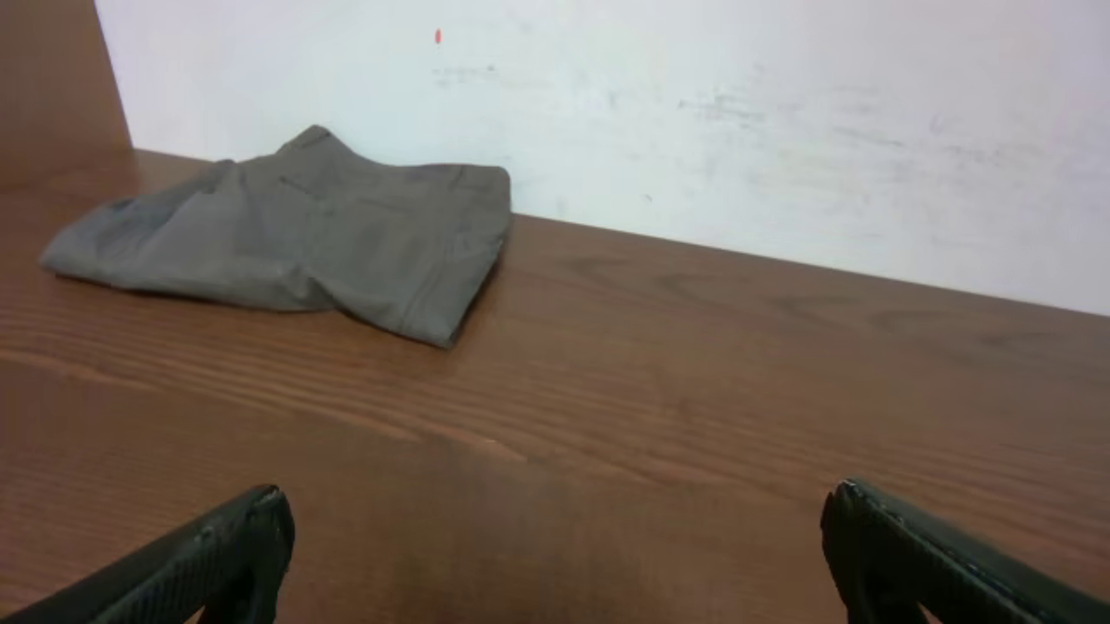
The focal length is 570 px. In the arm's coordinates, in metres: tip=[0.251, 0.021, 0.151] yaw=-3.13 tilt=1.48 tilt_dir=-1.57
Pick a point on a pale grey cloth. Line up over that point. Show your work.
Pale grey cloth: pixel (306, 227)
Spot straight below the gripper: below the picture
Error right in the picture ≈ -0.192 m
Error up in the picture ≈ 0.369 m
Picture right, in the arm's axes = (cos(yaw), sin(yaw)) = (cos(-3.13), sin(-3.13)) = (-1.000, -0.012)
Picture up, in the arm's axes = (-sin(yaw), cos(yaw)) = (0.012, -1.000)
Move = error right × picture right + error up × picture up = -0.192 × (-1.000, -0.012) + 0.369 × (0.012, -1.000) = (0.196, -0.367) m
Target = tip + move = (0.251, 0.021) + (0.196, -0.367) = (0.447, -0.346) m
Length of the move = √(0.196² + (-0.367)²) = 0.416 m
Already lined up (within 0.02 m)? 0.416 ≥ 0.02, so no
